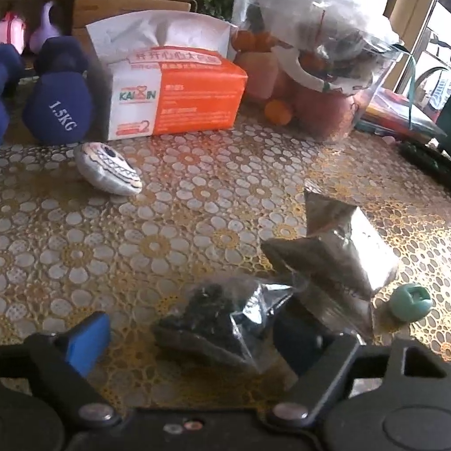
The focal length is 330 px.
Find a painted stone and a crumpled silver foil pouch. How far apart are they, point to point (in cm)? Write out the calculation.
Painted stone: pixel (109, 169), depth ≈ 19.4 cm
Crumpled silver foil pouch: pixel (334, 248), depth ≈ 16.0 cm
Difference across the image ≈ 13.4 cm
Depth difference = 19.4 − 16.0 = 3.4 cm
Total distance = √(difference across the image² + depth difference²) = √(13.4² + 3.4²) = 13.8 cm
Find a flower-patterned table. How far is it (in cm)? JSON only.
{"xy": [69, 248], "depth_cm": 18.7}
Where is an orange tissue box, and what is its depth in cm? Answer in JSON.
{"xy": [175, 89], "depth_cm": 24.9}
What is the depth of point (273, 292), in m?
0.143
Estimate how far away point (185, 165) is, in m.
0.266
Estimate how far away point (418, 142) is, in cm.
43.0
